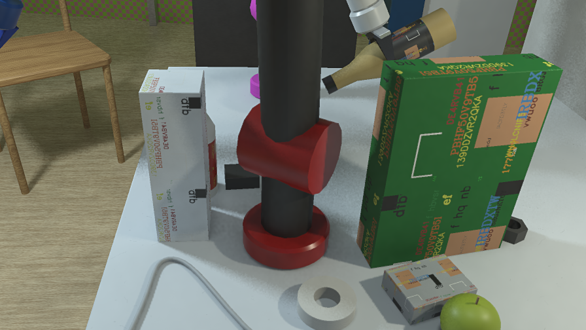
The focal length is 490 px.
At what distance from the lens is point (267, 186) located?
616mm

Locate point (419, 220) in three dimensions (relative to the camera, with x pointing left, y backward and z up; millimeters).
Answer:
(-162, -629, -72)

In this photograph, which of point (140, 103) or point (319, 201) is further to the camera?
point (319, 201)

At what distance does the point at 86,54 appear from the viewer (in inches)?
72.80

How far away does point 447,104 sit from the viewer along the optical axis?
0.542 metres

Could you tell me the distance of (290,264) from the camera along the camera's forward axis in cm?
63.7

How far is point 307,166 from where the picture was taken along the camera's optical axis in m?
0.555

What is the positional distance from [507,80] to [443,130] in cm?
8.7

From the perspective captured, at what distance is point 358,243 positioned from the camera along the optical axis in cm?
68.8

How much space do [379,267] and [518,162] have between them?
0.734ft

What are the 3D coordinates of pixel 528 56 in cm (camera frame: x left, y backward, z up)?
(-28.4, -59.0, 13.0)

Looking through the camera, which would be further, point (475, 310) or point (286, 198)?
point (286, 198)

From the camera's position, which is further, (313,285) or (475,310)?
(313,285)

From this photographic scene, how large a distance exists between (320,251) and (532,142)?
0.984 feet

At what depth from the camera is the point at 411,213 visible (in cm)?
61.8

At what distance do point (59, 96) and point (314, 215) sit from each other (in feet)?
7.622

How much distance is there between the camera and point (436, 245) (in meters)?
0.662
